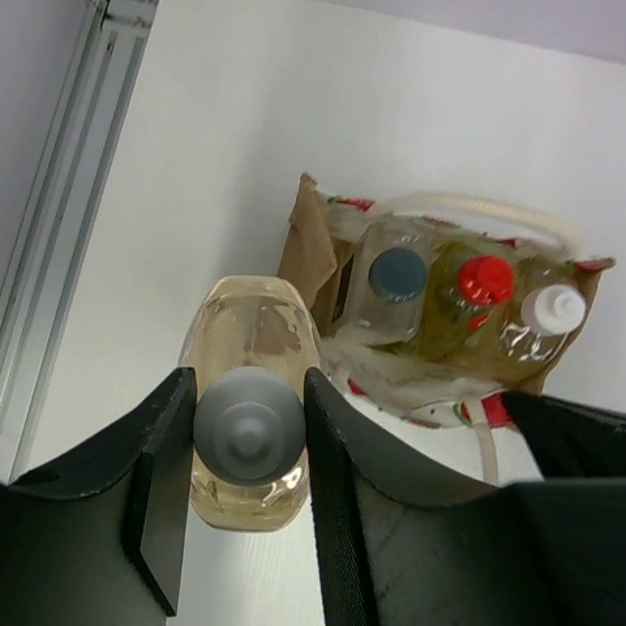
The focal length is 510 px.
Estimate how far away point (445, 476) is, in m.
0.07
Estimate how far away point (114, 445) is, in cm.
8.9
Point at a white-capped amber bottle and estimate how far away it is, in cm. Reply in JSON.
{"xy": [253, 326], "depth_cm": 16.7}
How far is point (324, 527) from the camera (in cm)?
10.2
